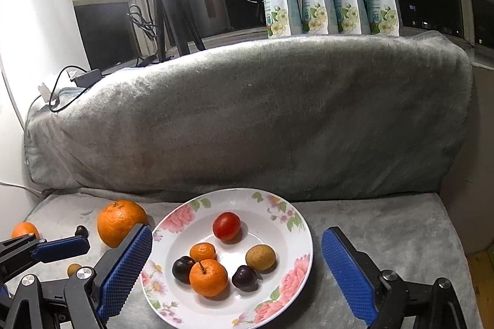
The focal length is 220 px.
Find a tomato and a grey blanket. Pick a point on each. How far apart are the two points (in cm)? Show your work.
Tomato: pixel (226, 225), depth ≈ 23.8 cm
Grey blanket: pixel (295, 117), depth ≈ 21.9 cm
Offset across the image ≈ 13.5 cm
Depth offset = 23.8 − 21.9 = 1.9 cm
Distance = √(offset across the image² + depth offset²) = √(13.5² + 1.9²) = 13.6 cm
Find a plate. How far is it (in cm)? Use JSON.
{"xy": [269, 219], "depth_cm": 24.4}
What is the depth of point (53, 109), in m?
0.304
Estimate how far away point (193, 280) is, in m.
0.186
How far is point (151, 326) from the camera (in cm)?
17.2
